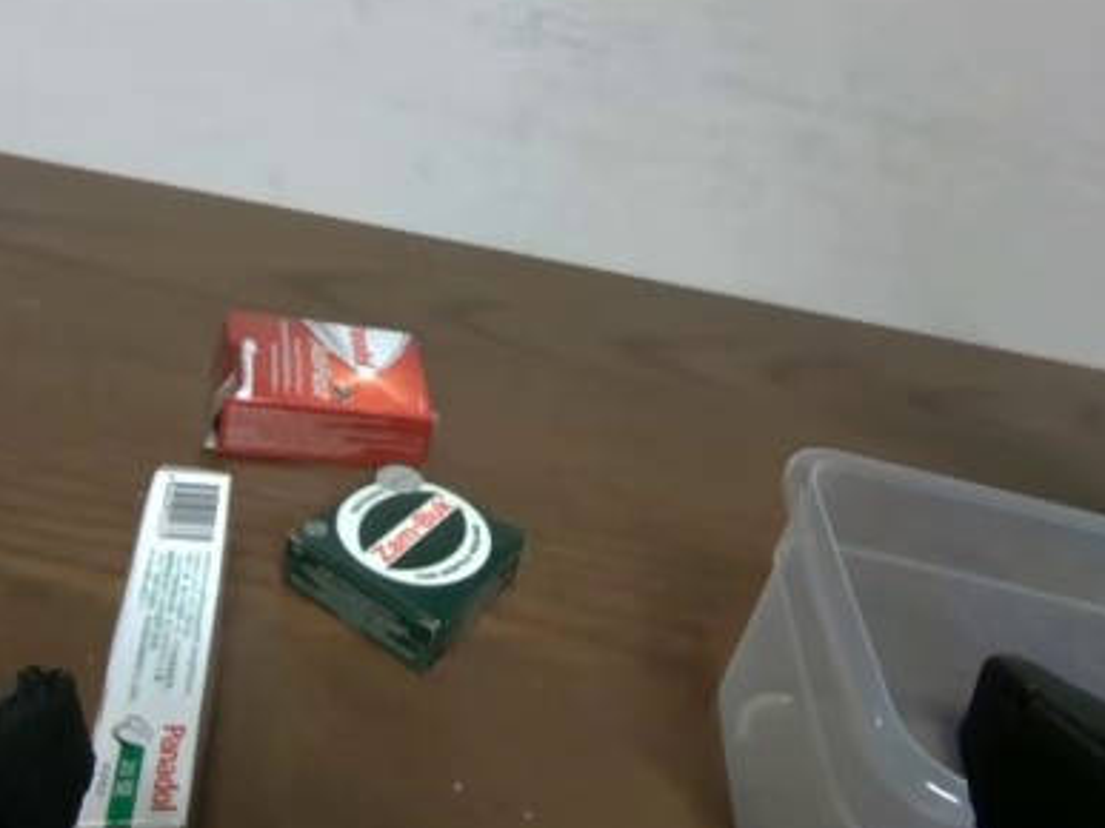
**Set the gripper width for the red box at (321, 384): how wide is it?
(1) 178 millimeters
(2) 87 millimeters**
2

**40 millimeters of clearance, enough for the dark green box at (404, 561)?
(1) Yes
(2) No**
2

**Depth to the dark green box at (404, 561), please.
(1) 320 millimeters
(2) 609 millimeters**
1

